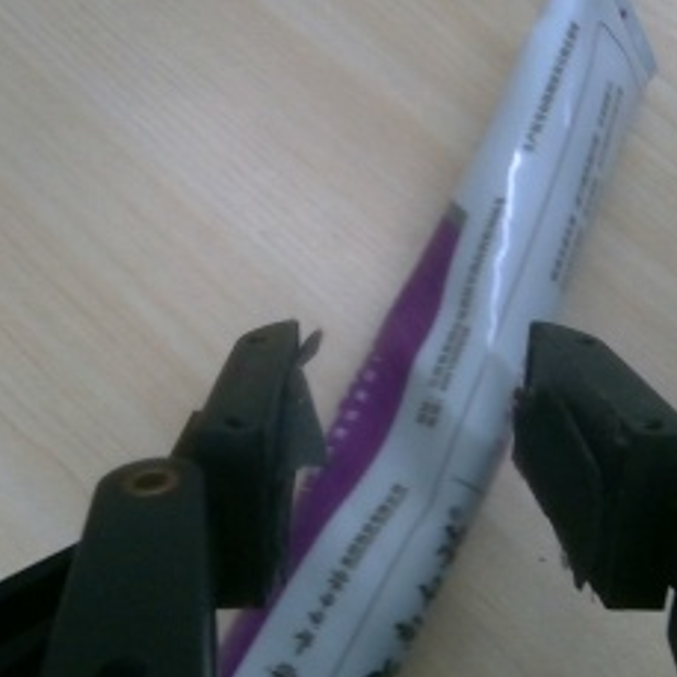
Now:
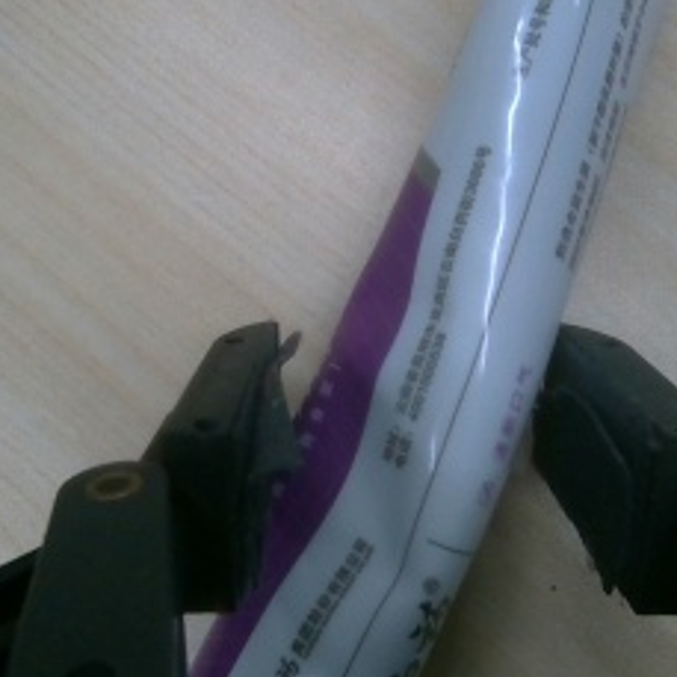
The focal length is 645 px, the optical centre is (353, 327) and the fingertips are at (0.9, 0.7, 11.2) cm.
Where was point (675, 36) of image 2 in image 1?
[637, 143]
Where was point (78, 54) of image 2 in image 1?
[178, 120]
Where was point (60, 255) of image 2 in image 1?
[151, 269]
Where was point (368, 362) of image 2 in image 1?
[406, 353]
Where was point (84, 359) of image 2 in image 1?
[163, 352]
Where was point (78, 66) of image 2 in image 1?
[178, 128]
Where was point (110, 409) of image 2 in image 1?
[181, 393]
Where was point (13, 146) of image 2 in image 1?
[120, 184]
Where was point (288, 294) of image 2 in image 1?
[336, 310]
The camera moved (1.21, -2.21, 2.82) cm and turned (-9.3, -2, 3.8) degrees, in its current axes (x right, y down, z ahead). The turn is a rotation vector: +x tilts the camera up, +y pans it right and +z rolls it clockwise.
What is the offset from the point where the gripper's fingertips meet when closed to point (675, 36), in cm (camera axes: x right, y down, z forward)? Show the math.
In image 1: (637, 143)
Lens distortion: small
With the camera's turn undone = (637, 143) rotated by (9.3, 2, -3.8) degrees = (667, -2)
Disparity in y = -2 − 36 = -38 px
Pixels from centre = -2 − 327 = -329 px
Depth = (focal length × move down − pixels from centre × move ahead) ÷ disparity = (645 × (-2.21) − (-329) × 2.82) ÷ (-38) = (-1425.45 − (-927.78)) ÷ (-38) = -497.67 ÷ (-38) = 13.1 cm
Right of the camera = (x − centre x) × depth ÷ focal length = (675 − 353) × 13.1 ÷ 645 = 6.5 cm
Down from the camera = (y − centre y) × depth ÷ focal length = (36 − 327) × 13.1 ÷ 645 = -5.9 cm
From the fingertips = (right, down, depth) − fingertips = (6.5, -5.9, 13.1) − (0.9, 0.7, 11.2) = (5.6, -6.6, 1.9) cm
Would the fingertips close on that exact spot? no
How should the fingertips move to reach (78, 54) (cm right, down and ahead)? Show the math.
In image 1: (178, 120)
Lens distortion: small
With the camera's turn undone = (178, 120) rotated by (9.3, 2, -3.8) degrees = (173, 12)
Disparity in x = 173 − 78 = 95 px
Pixels from centre = 173 − 353 = -180 px
Depth = (focal length × move right − pixels from centre × move ahead) ÷ disparity = (645 × 1.21 − (-180) × 2.82) ÷ 95 = (780.45 − (-507.6)) ÷ 95 = 1288.05 ÷ 95 = 13.6 cm
Right of the camera = (x − centre x) × depth ÷ focal length = (78 − 353) × 13.6 ÷ 645 = -5.8 cm
Down from the camera = (y − centre y) × depth ÷ focal length = (54 − 327) × 13.6 ÷ 645 = -5.8 cm
From the fingertips = (right, down, depth) − fingertips = (-5.8, -5.8, 13.6) − (0.9, 0.7, 11.2) = (-6.7, -6.5, 2.4) cm
Would the fingertips close on that exact spot? no
